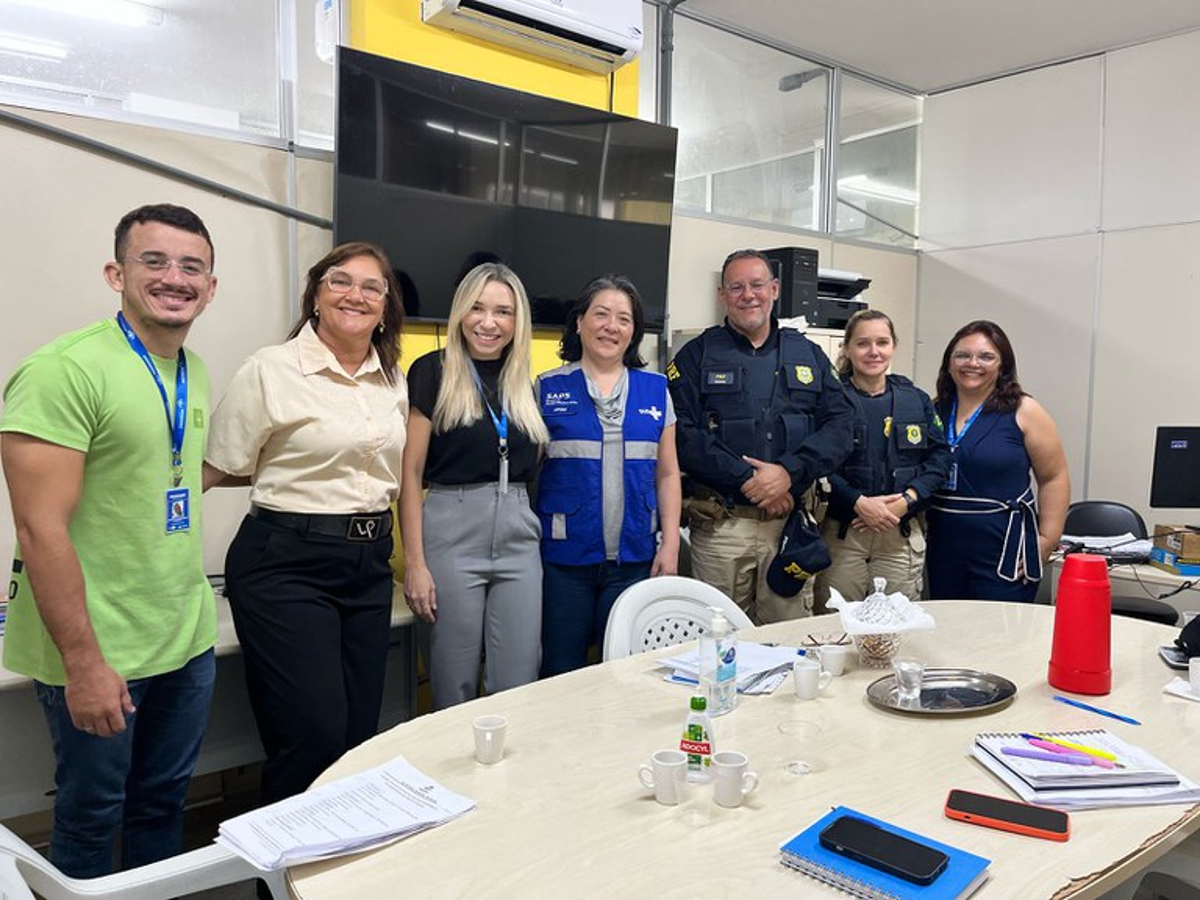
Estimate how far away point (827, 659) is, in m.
1.862
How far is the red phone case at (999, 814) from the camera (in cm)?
122.7
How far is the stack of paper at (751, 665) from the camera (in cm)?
189.2
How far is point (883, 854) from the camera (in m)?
1.123
